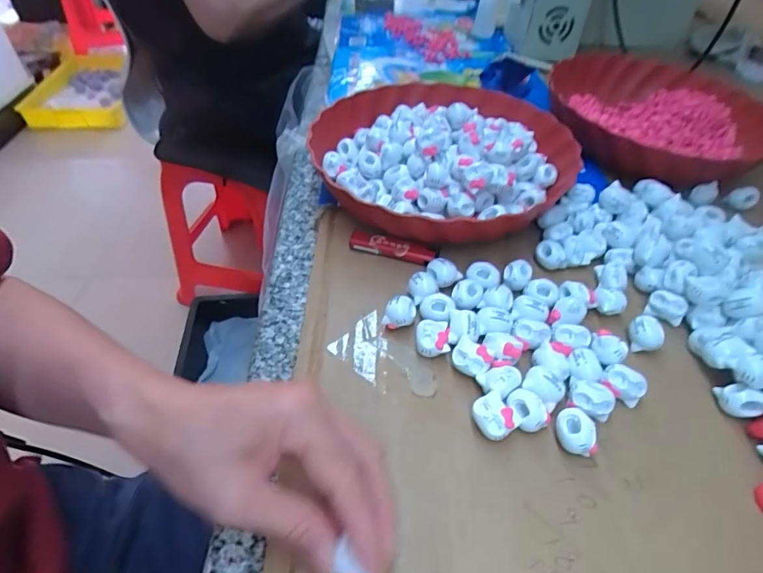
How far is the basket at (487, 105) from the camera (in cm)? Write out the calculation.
Endpoints: (311, 161), (582, 161)
True span ≈ 25.7 cm
Apparent span = 582 − 311 = 271 px
Focal length ≈ 460 px
Distance = focal length × true span / apparent span = 460 × 25.7 / 271 = 43.6 cm
